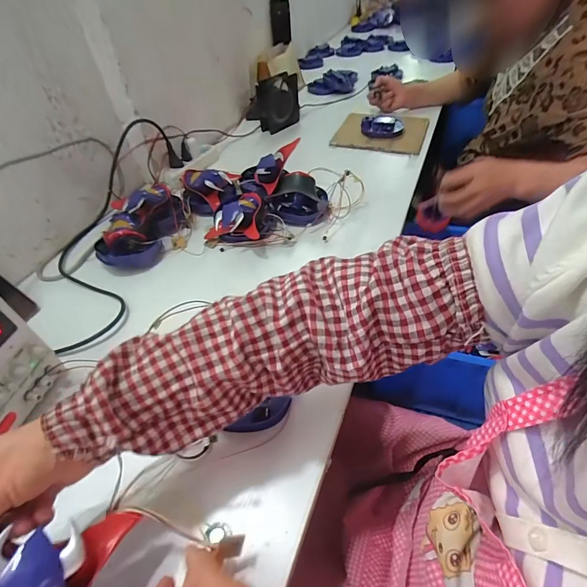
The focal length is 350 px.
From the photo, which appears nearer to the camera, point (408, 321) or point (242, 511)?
point (408, 321)

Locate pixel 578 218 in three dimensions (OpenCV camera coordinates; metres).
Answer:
(0.163, -0.042, 0.204)

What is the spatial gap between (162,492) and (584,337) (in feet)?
1.277

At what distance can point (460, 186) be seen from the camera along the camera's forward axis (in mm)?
598

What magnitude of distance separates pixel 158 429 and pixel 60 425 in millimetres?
69

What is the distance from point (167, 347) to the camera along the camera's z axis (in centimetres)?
28.6

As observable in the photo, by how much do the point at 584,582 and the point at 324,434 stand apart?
24.9 centimetres

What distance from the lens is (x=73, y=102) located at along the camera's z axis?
0.660 metres

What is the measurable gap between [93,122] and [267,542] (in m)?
0.760

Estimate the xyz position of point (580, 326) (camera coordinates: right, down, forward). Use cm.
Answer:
(15.8, 1.9, 19.1)

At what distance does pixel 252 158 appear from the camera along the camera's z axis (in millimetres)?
1035

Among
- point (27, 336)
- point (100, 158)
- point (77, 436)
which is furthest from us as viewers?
point (100, 158)

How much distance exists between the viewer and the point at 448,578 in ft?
0.969

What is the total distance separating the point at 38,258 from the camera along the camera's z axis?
0.650 m

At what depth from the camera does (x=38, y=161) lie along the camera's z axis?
612 millimetres

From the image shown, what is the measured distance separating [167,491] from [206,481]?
0.041 metres

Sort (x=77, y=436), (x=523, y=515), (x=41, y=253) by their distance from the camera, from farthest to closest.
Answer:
(x=41, y=253), (x=77, y=436), (x=523, y=515)

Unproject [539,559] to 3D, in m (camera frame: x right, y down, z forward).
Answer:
(0.154, 0.168, 0.204)

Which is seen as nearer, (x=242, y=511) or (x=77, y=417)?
(x=77, y=417)

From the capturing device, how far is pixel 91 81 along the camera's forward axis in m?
0.683

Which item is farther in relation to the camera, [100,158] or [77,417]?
[100,158]

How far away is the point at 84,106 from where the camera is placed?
2.229ft

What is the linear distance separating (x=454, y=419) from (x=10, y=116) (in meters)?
0.977
